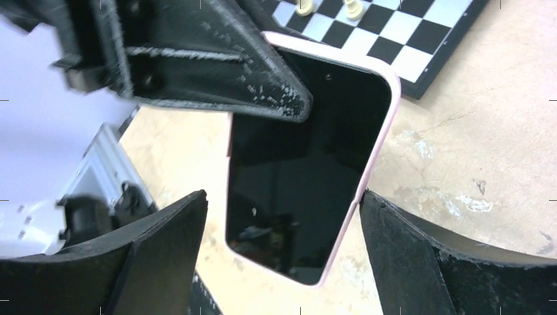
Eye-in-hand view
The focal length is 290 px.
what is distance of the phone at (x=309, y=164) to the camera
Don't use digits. Six inches
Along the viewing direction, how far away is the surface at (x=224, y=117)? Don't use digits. Nineteen inches
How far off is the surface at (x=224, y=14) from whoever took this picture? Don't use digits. Four inches
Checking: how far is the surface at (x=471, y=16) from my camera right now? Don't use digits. Twelve inches
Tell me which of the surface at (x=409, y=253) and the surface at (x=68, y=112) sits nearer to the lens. The surface at (x=409, y=253)
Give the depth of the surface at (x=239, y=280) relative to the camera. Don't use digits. Sixteen inches
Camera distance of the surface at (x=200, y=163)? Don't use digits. Nineteen inches
